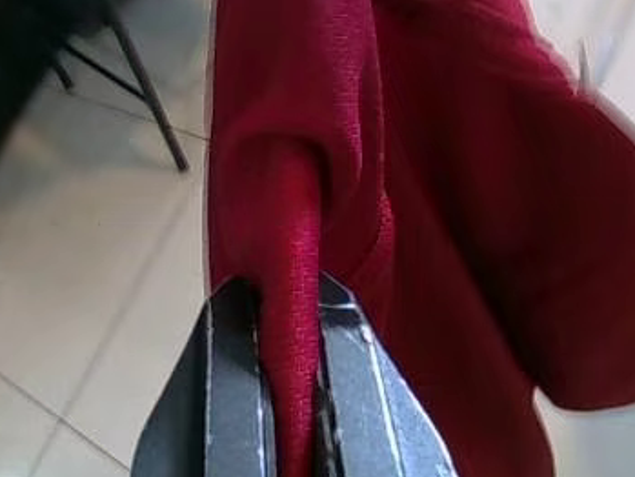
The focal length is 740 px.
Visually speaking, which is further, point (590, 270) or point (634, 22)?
point (634, 22)

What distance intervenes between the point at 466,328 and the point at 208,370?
0.077 meters

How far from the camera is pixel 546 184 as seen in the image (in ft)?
0.461

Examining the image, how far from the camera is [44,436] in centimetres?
107.3

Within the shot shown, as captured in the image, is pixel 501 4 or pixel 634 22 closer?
pixel 501 4

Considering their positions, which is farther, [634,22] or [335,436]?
[634,22]

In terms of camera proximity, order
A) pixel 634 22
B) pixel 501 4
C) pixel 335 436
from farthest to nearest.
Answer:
pixel 634 22 → pixel 501 4 → pixel 335 436

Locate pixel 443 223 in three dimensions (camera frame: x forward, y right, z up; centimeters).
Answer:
(14.2, 2.3, 0.3)

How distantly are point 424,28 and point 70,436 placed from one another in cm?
106.4

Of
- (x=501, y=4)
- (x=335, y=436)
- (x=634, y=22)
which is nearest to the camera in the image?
(x=335, y=436)

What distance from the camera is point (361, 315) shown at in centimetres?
8.4

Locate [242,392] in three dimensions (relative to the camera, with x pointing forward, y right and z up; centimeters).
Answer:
(7.5, -0.8, -1.5)

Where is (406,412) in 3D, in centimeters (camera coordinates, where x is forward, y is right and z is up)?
(7.6, 0.8, -1.7)

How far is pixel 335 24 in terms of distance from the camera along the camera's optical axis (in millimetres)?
91

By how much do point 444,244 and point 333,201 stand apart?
5.2 cm

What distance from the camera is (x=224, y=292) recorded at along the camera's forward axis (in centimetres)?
8.5

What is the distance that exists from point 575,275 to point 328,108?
3.20 inches

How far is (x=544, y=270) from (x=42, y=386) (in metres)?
1.080

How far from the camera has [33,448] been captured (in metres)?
1.069

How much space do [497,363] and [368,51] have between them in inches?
2.98

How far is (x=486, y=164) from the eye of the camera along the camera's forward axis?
13.8cm

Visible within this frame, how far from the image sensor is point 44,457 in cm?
106.1

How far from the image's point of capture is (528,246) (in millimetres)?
146
